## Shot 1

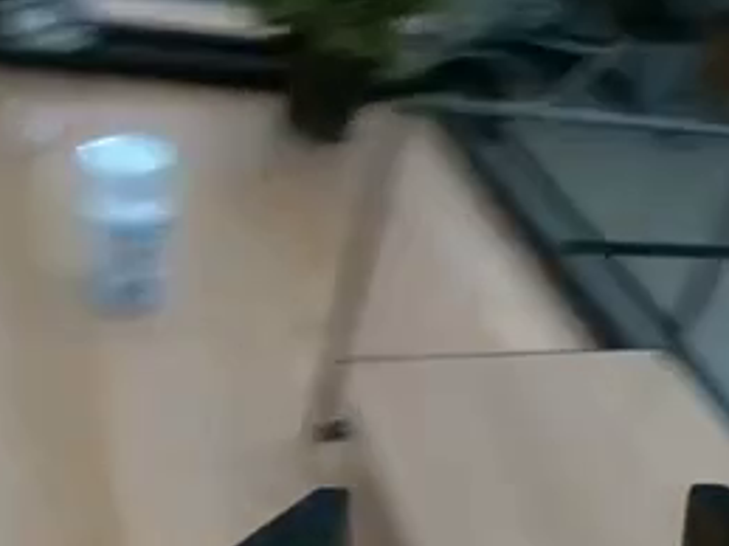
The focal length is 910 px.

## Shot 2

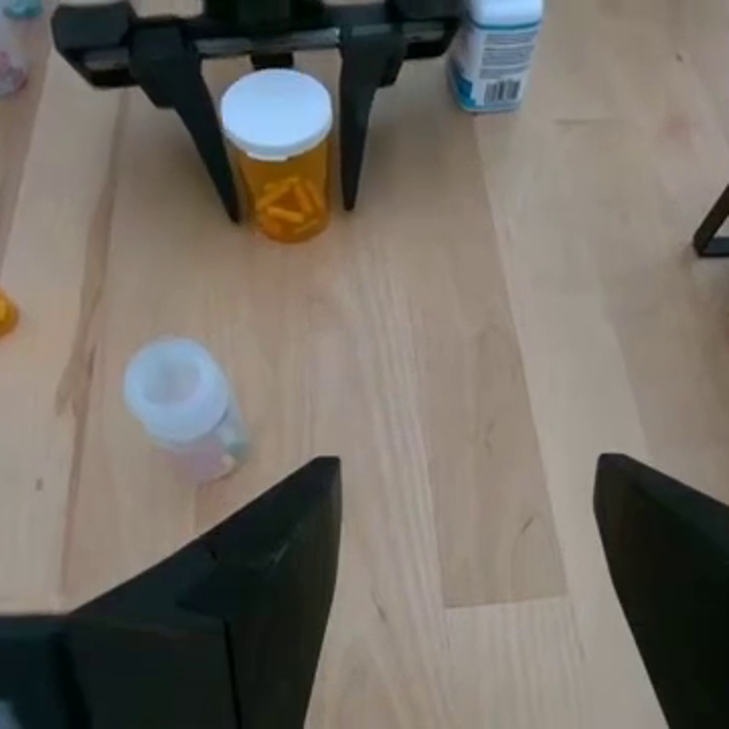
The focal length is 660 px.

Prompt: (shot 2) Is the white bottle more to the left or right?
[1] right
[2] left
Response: 1

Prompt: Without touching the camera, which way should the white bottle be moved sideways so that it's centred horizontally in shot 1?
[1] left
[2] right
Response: 2

